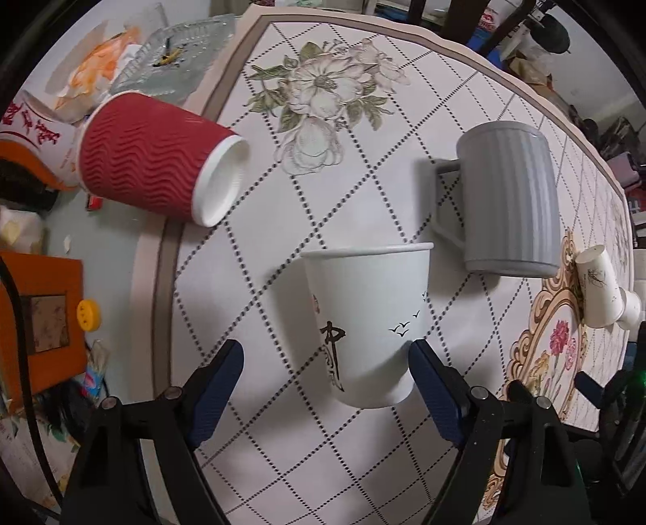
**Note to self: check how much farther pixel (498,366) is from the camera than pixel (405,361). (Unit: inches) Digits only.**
2.6

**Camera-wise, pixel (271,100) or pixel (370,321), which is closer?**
pixel (370,321)

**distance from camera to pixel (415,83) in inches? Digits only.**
7.3

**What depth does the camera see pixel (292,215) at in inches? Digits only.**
6.8

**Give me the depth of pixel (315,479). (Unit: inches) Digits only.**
6.6

